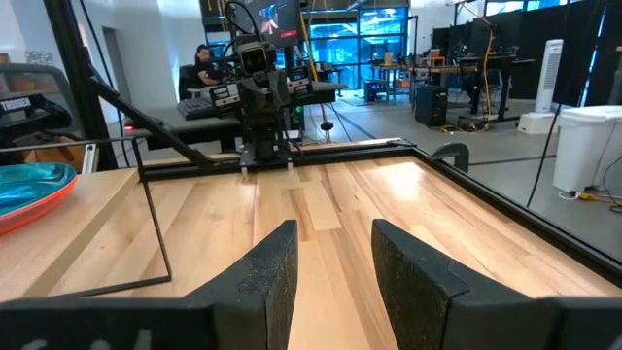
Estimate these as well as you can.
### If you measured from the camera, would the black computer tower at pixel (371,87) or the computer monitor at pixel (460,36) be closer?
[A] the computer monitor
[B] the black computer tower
A

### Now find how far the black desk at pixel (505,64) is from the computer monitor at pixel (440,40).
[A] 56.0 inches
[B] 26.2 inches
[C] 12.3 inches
A

